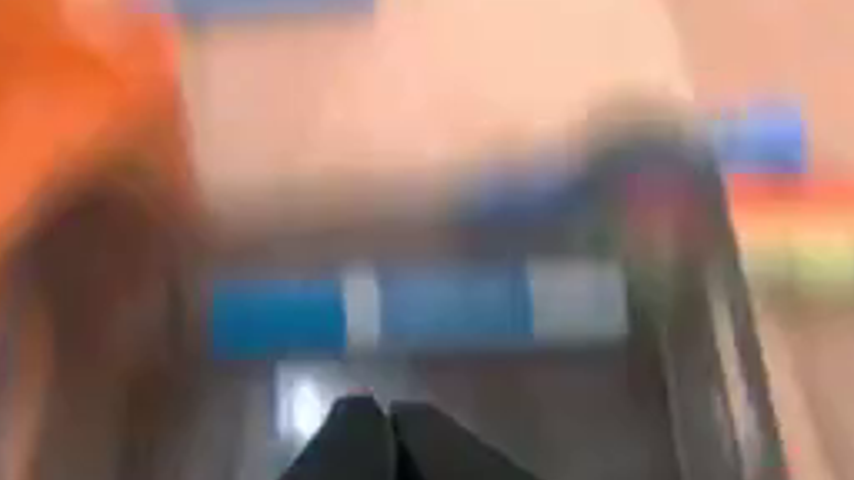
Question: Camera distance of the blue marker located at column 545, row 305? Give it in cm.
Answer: Estimated at 34.6 cm.

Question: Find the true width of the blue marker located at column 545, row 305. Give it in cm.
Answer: 2.7 cm

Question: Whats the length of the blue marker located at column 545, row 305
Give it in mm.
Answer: Roughly 138 mm at its longest.

